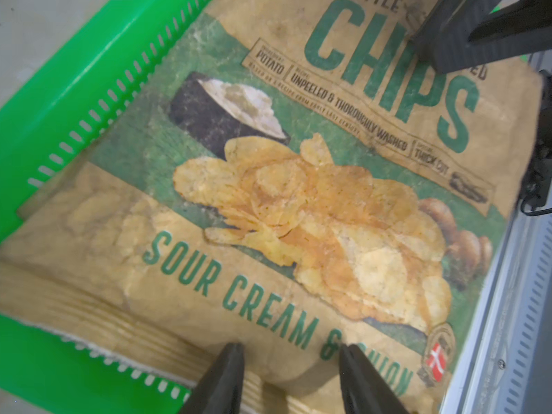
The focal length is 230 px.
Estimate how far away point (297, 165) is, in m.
0.111
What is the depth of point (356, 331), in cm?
9.8
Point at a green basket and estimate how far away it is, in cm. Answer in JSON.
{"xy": [82, 89], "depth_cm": 11.1}
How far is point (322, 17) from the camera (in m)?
0.133
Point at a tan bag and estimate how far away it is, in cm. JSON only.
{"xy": [284, 209], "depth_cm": 10.4}
